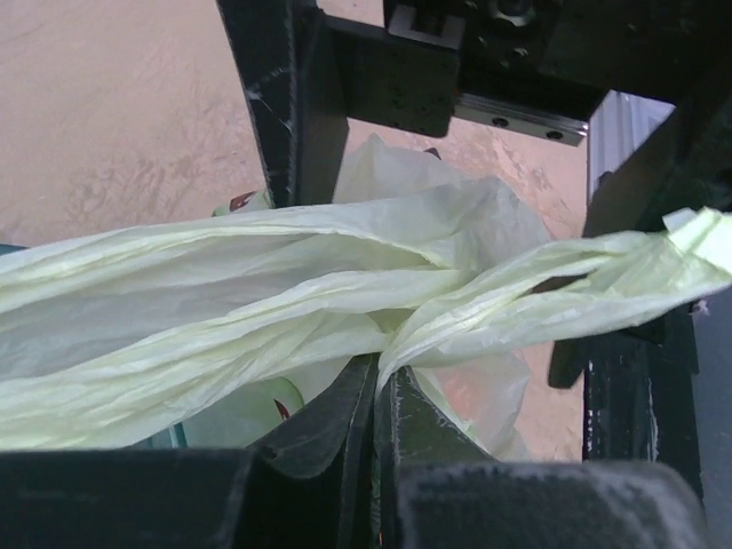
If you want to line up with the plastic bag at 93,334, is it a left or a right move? Left, that's it.
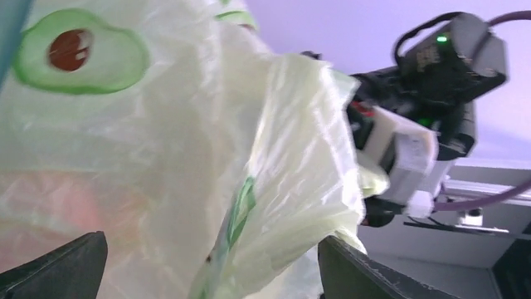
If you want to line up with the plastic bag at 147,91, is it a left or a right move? Left, that's it.
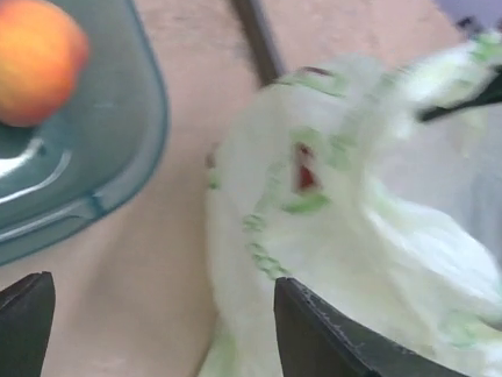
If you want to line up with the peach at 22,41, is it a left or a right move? Left, that's it.
